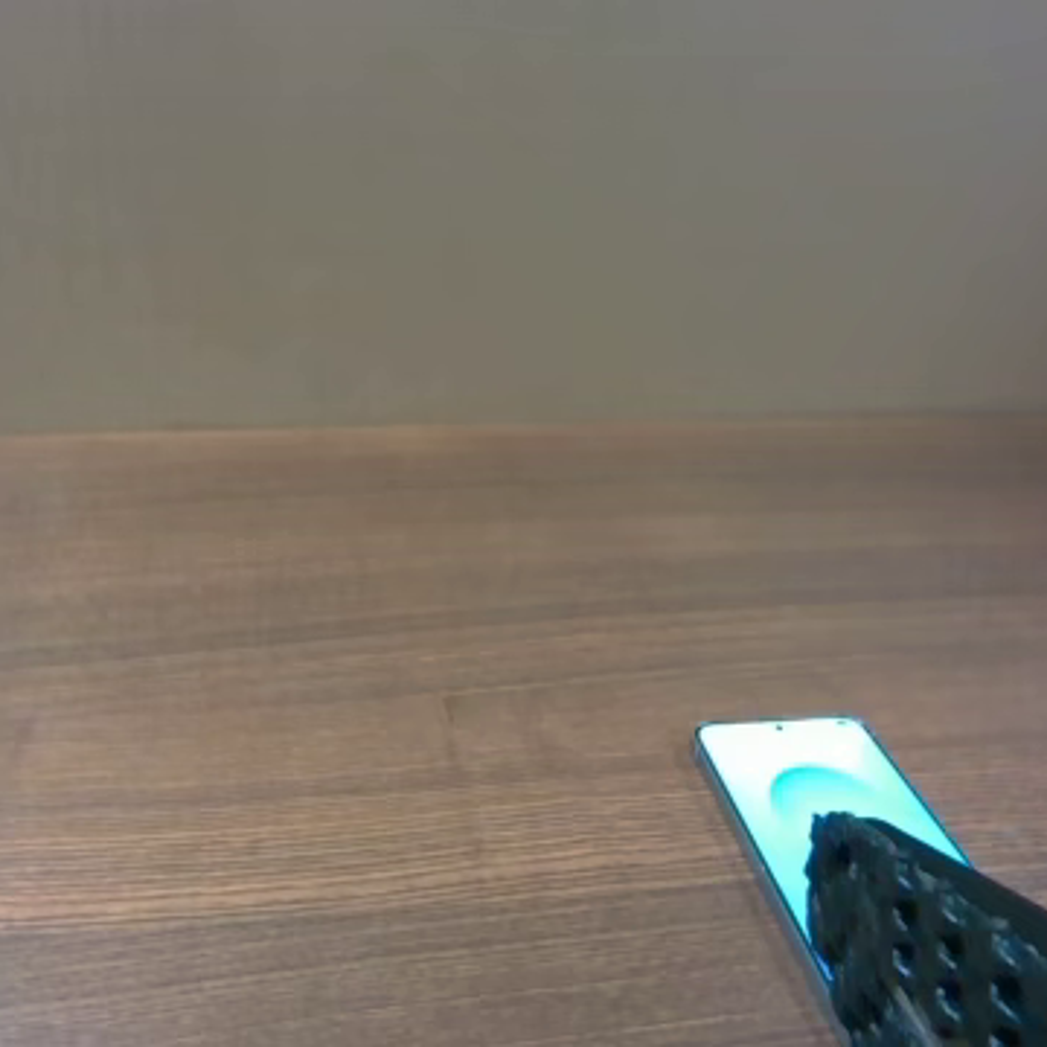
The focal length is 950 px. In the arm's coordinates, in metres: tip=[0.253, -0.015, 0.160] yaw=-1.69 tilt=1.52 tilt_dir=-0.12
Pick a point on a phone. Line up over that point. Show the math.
Phone: at (798, 769)
Going straight down, the gripper lands: below the picture
Offset right in the picture ≈ 0.153 m
Offset up in the picture ≈ 0.193 m
Picture right, in the arm's axes = (cos(yaw), sin(yaw)) = (cos(-1.69), sin(-1.69)) = (-0.119, -0.993)
Picture up, in the arm's axes = (-sin(yaw), cos(yaw)) = (0.993, -0.119)
Move = offset right × picture right + offset up × picture up = 0.153 × (-0.119, -0.993) + 0.193 × (0.993, -0.119) = (0.173, -0.175) m
New position = tip + move = (0.253, -0.015) + (0.173, -0.175) = (0.426, -0.190) m
Length of the move = √(0.173² + (-0.175)²) = 0.246 m
Lined up before moving (within 0.02 m)? 0.246 ≥ 0.02, so no
